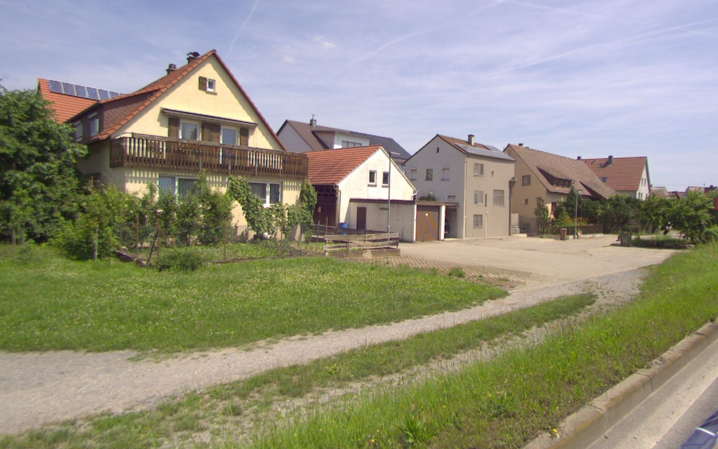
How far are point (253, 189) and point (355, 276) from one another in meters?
12.7

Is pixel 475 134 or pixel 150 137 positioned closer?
pixel 150 137

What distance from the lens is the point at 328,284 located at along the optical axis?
31.7 ft

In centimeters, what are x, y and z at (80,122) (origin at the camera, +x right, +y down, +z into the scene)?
(-1515, -536, 2361)

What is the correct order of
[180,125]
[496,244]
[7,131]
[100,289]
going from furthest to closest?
[496,244] → [180,125] → [7,131] → [100,289]

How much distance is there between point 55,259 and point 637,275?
1796 cm

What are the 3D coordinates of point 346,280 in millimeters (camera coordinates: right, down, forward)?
(-301, 1296, 10587)

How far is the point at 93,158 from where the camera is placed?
853 inches

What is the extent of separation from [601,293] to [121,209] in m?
16.1

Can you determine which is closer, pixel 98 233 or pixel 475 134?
pixel 98 233

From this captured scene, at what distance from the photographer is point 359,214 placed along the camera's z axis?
30.3 meters

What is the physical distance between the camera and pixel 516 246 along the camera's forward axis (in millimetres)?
26270

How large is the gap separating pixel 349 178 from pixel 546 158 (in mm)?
40096

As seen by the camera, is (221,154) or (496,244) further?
(496,244)

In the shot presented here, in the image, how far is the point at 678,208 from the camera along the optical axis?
2740 cm

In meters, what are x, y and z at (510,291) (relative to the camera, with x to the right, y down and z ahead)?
(3.57, 1.52, 10.33)

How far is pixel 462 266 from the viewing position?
1338 centimetres

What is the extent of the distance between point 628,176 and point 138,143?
81.2 meters

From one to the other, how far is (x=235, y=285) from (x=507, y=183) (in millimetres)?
41314

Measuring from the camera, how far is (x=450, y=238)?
30.2 meters

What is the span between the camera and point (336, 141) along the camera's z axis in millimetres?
44947

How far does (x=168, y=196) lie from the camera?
17.0 m

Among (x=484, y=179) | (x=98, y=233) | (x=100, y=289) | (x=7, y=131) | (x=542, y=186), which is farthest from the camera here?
(x=542, y=186)
